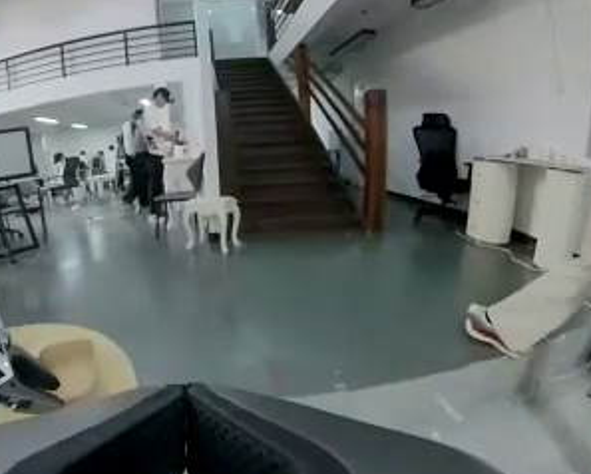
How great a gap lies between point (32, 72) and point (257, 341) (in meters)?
6.668

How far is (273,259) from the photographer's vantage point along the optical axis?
7.408ft

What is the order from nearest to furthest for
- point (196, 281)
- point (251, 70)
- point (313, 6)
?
1. point (196, 281)
2. point (313, 6)
3. point (251, 70)

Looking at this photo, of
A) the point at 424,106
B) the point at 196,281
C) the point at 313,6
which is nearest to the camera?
the point at 196,281

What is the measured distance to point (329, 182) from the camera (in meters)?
3.438

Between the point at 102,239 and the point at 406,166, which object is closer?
the point at 102,239

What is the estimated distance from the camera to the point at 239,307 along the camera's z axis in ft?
5.202

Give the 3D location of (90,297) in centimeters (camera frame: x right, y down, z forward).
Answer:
(-123.4, 39.4, 154.4)

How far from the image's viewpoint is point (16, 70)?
12.476 ft

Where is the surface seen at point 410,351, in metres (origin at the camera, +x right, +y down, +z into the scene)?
(0.508, 0.478, 1.291)

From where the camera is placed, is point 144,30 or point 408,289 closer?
point 408,289

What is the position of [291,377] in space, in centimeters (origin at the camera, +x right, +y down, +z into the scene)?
(0.5, 52.7, 110.8)

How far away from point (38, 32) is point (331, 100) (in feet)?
19.441

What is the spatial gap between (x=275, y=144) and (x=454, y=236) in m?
2.215

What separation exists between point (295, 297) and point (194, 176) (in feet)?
4.888

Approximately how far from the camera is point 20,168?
5.861 ft

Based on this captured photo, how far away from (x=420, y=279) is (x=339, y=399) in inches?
46.96

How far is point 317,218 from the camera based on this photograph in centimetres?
303.1

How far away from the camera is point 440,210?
12.933ft

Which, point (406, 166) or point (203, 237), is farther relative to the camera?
point (406, 166)

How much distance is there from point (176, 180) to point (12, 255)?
1.836 metres

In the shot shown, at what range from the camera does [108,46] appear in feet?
14.713

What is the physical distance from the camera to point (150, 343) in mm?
1212
